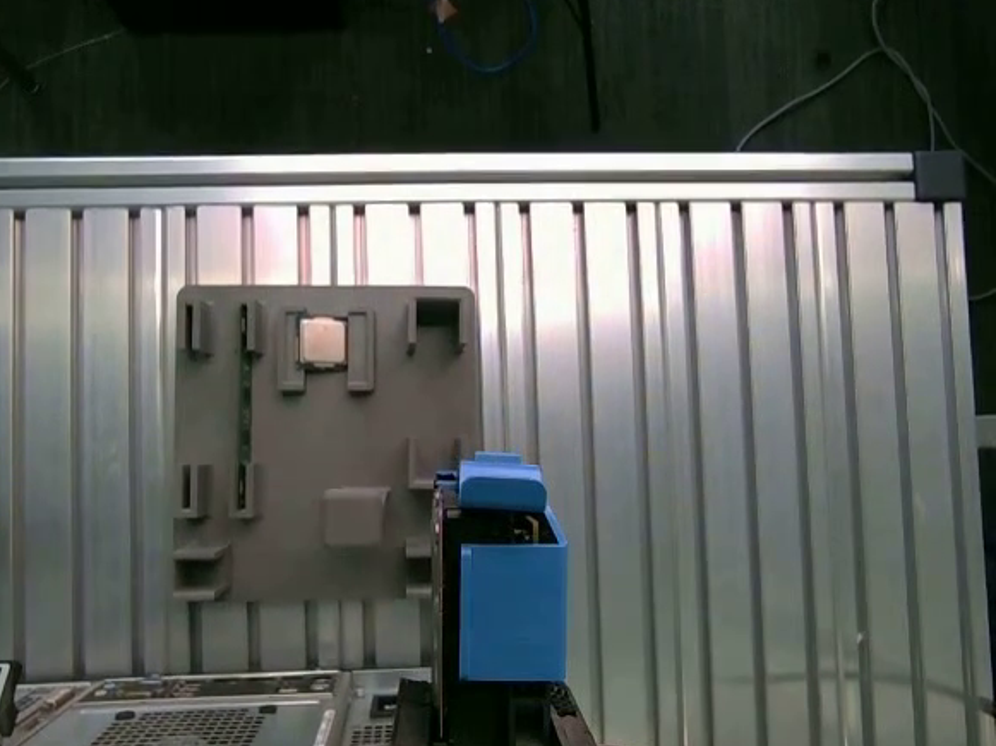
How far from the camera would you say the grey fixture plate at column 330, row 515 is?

33.0 cm.

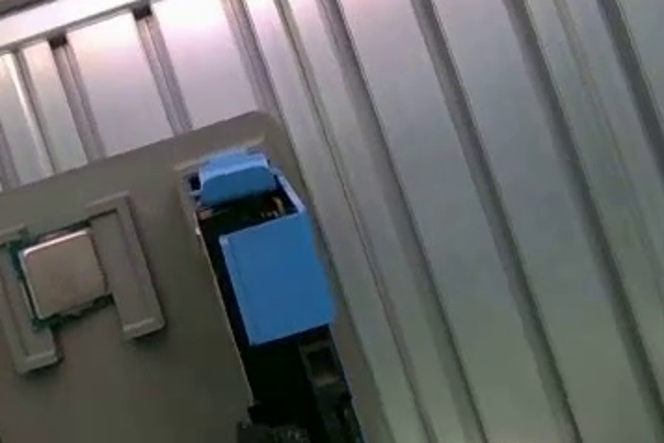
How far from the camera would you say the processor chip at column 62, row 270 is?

30.7 cm.

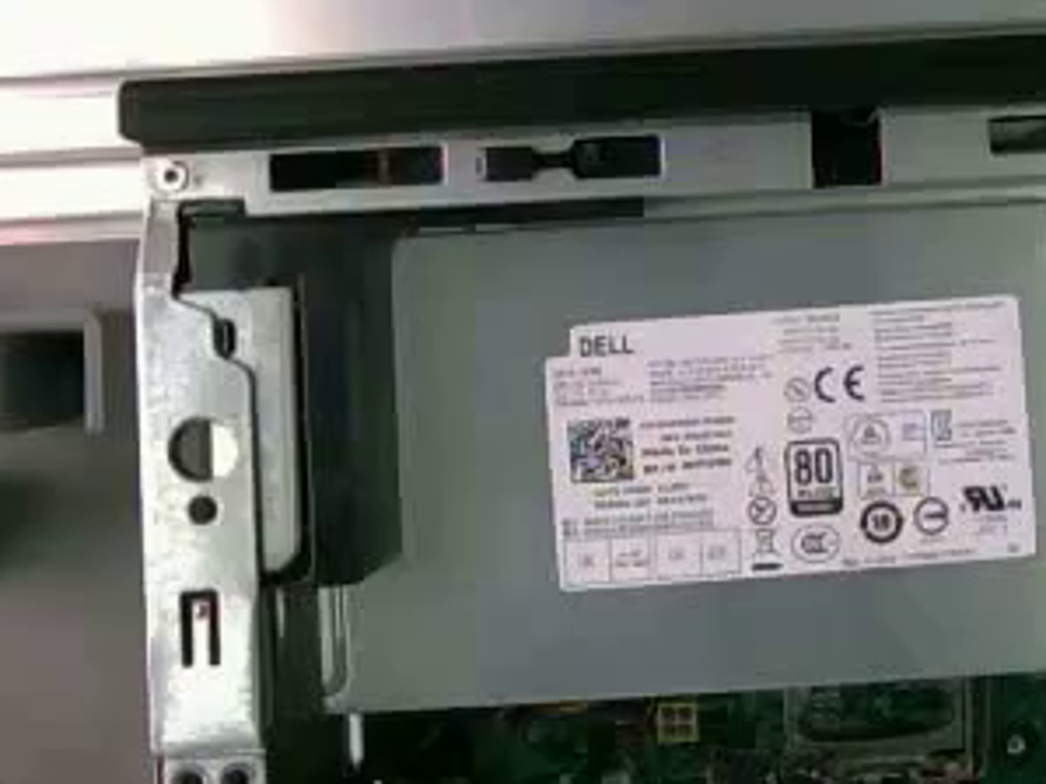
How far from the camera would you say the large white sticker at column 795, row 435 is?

22.2 cm.

